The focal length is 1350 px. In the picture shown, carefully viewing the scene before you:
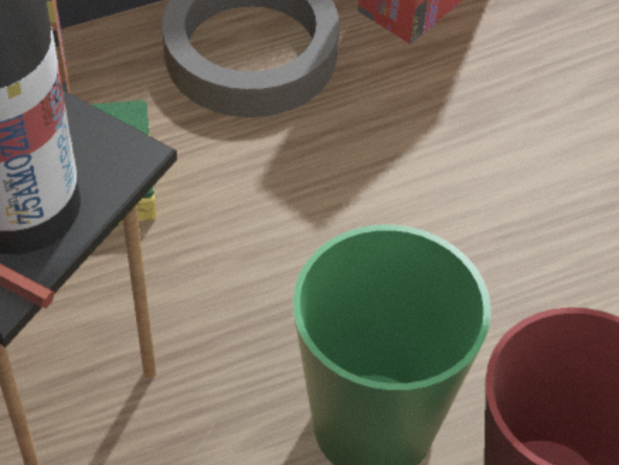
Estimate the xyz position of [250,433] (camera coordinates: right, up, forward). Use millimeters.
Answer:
(-29, -97, 652)

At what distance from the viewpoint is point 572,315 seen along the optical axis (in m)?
0.584

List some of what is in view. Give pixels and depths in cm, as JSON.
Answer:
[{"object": "cup", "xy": [575, 421], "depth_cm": 63.5}]

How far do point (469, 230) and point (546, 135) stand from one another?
0.270 ft

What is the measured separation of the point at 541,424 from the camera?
2.104ft

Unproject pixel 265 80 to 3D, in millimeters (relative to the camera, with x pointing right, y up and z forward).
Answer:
(-25, 85, 756)

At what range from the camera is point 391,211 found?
0.734 m

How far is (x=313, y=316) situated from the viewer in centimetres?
60.4

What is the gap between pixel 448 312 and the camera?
609mm

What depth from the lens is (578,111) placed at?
781 mm

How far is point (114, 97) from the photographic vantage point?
777 mm

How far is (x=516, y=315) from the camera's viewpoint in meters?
0.697
